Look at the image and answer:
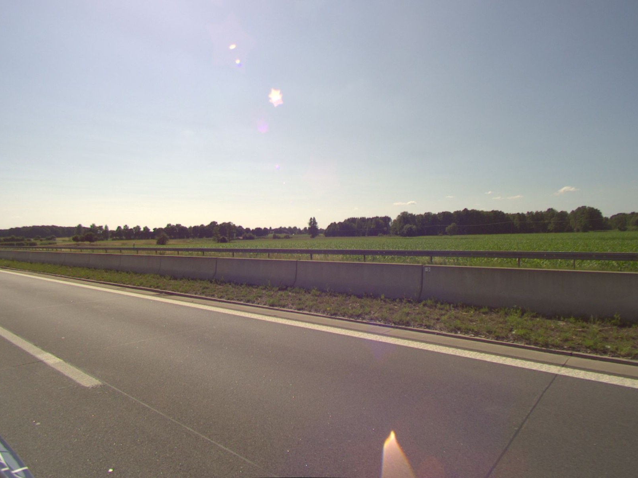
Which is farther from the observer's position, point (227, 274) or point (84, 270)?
point (84, 270)

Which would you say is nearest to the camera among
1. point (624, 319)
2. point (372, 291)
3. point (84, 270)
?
point (624, 319)

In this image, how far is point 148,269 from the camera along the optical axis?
15397mm

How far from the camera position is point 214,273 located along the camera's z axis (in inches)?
499

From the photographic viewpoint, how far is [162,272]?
1457 centimetres

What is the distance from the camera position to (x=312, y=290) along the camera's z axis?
979 cm

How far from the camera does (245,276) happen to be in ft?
38.4

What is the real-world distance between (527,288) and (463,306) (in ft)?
3.60

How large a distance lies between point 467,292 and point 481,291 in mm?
260

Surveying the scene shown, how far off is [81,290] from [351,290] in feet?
29.5

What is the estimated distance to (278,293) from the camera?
1020cm

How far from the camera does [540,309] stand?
265 inches

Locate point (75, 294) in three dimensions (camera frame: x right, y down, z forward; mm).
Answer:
(-7187, 1583, 11460)

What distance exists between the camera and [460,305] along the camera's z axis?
754 centimetres

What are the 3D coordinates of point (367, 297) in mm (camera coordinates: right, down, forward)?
(1058, 1237, 8714)

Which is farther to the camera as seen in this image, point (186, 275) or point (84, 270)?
point (84, 270)

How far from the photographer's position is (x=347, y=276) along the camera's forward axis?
9.44 meters

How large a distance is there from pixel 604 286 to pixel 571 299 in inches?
19.0

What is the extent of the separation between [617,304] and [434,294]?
283 cm

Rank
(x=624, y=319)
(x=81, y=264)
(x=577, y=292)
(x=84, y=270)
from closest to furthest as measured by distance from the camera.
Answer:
(x=624, y=319)
(x=577, y=292)
(x=84, y=270)
(x=81, y=264)

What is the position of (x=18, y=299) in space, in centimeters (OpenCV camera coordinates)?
(-814, 160, 1045)

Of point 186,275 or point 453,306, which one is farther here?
point 186,275

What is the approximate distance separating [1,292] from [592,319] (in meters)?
15.1
